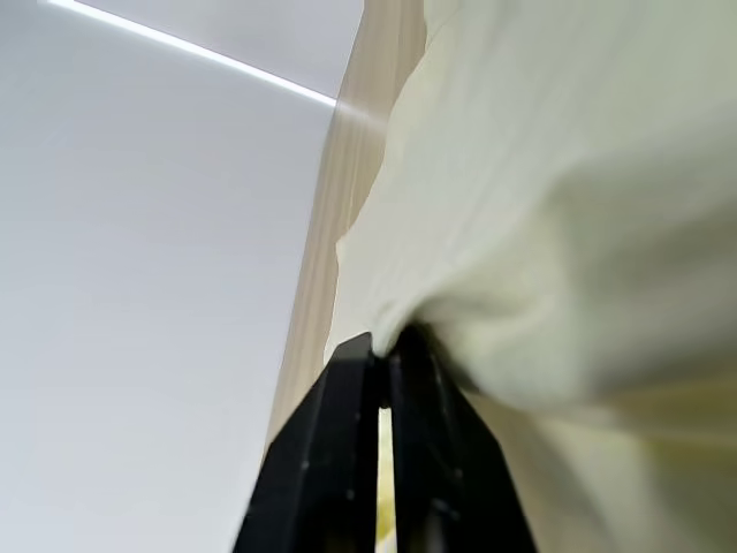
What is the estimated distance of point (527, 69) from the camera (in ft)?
0.423

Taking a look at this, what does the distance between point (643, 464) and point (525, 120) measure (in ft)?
0.369

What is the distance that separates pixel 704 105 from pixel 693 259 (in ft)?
0.107

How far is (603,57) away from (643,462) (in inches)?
4.40

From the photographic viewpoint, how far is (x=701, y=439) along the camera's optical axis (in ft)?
0.254

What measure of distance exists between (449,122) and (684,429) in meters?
0.153

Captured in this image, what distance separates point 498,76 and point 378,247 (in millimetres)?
106

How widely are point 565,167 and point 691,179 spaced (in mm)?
30

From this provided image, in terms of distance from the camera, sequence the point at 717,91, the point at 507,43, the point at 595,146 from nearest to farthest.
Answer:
the point at 717,91, the point at 595,146, the point at 507,43

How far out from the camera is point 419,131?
0.204 metres

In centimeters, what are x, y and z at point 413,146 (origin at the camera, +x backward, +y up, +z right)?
(-20.6, 8.9, 2.4)

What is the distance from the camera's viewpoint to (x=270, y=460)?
0.204 feet

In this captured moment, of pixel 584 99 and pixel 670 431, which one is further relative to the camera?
pixel 584 99

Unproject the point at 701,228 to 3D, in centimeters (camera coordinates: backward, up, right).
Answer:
(-7.6, 1.5, 7.2)

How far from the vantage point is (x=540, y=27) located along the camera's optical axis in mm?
125

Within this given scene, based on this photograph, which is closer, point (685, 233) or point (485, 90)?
point (685, 233)

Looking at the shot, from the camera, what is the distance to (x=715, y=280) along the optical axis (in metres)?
0.079

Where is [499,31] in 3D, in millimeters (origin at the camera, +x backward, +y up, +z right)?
(-144, 110, 52)

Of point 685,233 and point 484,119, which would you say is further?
point 484,119

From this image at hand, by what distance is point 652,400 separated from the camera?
0.082 meters

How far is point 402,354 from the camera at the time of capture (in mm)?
76

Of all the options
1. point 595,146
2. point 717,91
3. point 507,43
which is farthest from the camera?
point 507,43

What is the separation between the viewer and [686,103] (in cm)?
7.5
